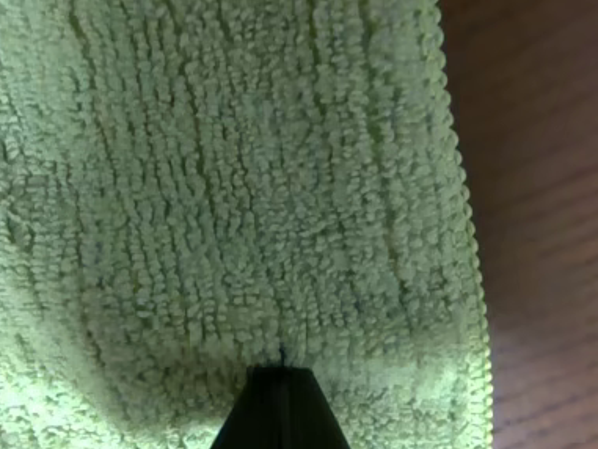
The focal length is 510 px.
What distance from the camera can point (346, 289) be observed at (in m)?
0.090

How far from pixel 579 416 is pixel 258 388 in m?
0.064

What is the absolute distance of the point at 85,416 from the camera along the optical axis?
0.320 ft

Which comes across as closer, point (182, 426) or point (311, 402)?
point (311, 402)

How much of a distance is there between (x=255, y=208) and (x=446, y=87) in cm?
3.7

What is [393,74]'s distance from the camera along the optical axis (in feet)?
0.268

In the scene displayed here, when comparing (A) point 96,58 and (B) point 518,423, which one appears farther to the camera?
(B) point 518,423

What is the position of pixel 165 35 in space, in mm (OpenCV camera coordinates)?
(-21, -30, 79)

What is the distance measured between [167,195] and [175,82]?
0.062ft

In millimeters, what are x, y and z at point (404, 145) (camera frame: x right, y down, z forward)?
(17, -13, 85)

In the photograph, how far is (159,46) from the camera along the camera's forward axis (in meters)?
0.079

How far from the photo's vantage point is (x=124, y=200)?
8.7 cm

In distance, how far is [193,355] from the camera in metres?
0.093

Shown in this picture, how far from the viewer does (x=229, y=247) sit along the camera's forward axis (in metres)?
0.089

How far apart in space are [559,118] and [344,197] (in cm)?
3.8

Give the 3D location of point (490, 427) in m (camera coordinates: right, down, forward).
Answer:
(0.037, 0.039, 0.100)

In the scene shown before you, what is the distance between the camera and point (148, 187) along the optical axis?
0.086m

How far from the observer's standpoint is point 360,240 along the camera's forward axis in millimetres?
88

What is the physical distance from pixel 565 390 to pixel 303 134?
0.069 meters

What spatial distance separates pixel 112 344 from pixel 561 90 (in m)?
0.089
